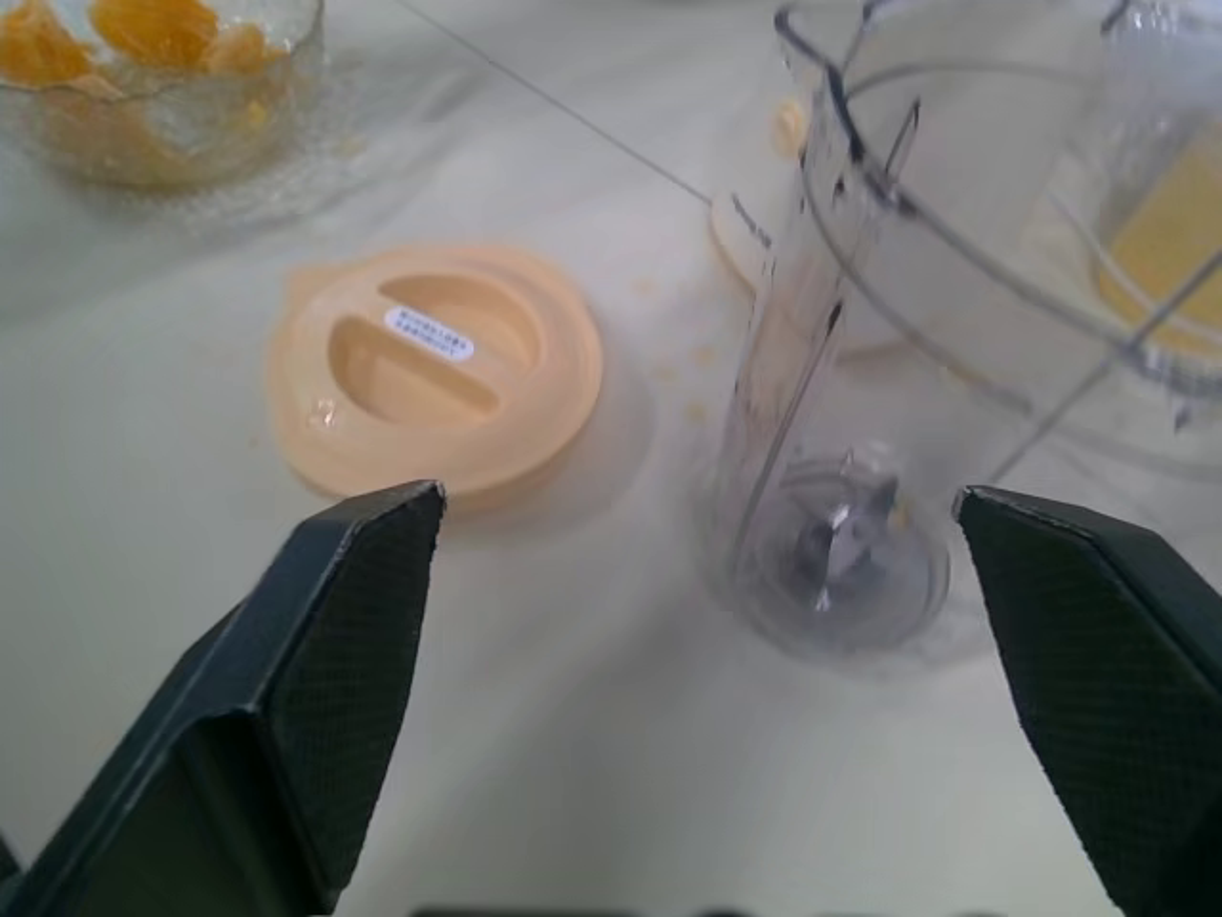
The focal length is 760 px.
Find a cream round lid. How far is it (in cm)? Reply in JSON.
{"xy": [426, 362], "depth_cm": 29.0}
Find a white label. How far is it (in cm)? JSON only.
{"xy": [409, 323], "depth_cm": 29.5}
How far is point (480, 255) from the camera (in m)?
0.334
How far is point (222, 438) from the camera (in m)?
0.281
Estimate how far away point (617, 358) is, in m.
0.329
